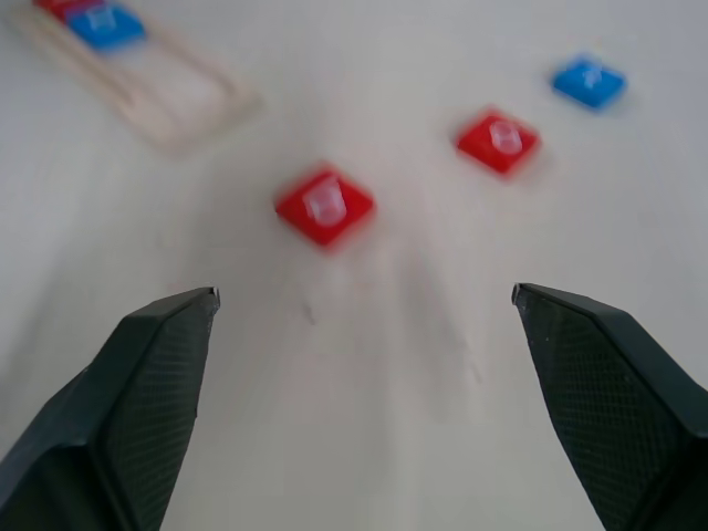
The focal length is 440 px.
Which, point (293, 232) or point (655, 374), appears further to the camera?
point (293, 232)

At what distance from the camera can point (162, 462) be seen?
0.232 feet

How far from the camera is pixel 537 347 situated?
9.7 centimetres

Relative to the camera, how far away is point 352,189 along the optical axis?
0.21m

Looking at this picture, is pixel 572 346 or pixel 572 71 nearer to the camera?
pixel 572 346

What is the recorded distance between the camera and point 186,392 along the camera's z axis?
83mm

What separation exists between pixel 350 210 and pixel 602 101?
7.13 inches

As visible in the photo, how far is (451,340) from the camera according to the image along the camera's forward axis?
181 millimetres

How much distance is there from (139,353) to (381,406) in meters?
0.12

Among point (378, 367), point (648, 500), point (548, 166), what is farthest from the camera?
point (548, 166)

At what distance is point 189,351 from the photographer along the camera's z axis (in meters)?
0.09

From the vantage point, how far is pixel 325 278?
7.76 inches

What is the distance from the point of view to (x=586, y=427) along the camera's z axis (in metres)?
0.07

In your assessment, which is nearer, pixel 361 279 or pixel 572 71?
pixel 361 279

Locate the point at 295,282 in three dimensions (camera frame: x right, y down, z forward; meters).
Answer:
(-0.023, 0.008, 0.195)

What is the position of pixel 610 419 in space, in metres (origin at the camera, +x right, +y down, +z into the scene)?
(0.042, 0.025, 0.069)

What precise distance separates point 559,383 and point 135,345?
0.08 m

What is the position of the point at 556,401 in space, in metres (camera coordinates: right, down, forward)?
(0.042, 0.027, 0.086)

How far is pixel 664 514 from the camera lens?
0.06 m

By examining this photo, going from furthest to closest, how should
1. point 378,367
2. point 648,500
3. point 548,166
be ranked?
point 548,166 → point 378,367 → point 648,500

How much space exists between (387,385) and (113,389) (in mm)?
126
